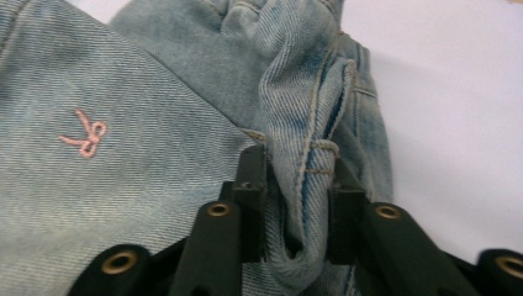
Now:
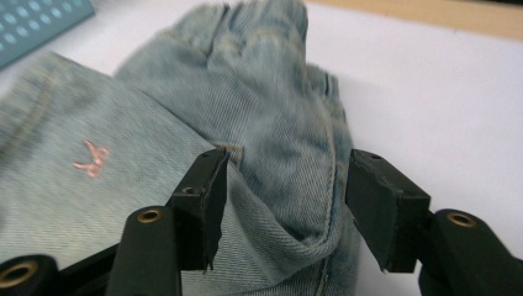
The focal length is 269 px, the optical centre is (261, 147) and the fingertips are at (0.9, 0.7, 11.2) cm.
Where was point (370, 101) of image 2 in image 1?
[408, 84]
